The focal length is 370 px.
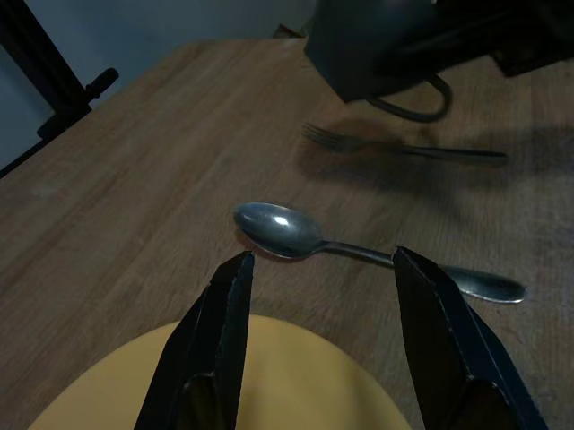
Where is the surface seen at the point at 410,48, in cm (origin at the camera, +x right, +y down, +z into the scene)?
(6.7, -9.2, 20.2)

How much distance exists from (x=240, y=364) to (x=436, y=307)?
0.047 meters

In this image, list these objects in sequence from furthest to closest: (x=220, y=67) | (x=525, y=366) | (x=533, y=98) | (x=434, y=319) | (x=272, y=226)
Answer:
(x=220, y=67)
(x=533, y=98)
(x=272, y=226)
(x=525, y=366)
(x=434, y=319)

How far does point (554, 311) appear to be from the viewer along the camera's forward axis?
202 millimetres

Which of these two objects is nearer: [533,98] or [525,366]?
[525,366]

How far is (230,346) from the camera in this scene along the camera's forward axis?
3.10 inches

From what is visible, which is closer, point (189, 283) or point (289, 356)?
point (289, 356)

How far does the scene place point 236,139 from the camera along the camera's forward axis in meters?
0.376

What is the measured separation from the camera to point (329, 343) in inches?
7.68

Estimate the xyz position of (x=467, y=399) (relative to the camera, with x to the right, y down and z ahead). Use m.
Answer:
(0.033, 0.035, 0.068)

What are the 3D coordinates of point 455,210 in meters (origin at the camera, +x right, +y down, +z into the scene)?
(0.120, -0.003, 0.263)

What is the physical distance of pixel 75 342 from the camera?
23.7cm

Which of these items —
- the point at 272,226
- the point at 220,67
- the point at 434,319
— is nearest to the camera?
the point at 434,319

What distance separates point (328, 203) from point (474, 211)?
106 mm

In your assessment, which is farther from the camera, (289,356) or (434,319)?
(289,356)

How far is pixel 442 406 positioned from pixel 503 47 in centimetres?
19.4

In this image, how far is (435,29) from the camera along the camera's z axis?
197mm

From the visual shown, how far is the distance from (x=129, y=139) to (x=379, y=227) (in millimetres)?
306

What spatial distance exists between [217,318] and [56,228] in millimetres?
314

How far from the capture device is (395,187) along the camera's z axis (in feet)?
0.944

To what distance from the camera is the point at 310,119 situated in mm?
378

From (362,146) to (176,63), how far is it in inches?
14.59

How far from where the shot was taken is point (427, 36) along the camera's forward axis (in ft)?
0.648
